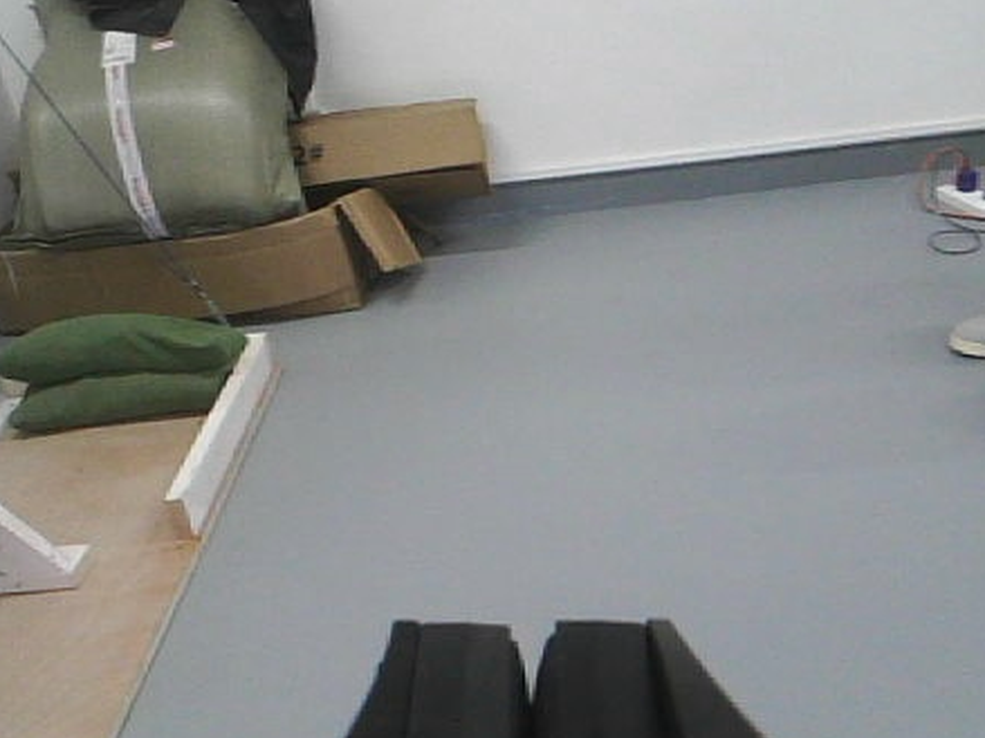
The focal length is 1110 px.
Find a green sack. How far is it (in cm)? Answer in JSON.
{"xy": [99, 344], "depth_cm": 218.1}
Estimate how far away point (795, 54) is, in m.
2.93
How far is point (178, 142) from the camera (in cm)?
246.9
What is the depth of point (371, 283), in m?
2.81
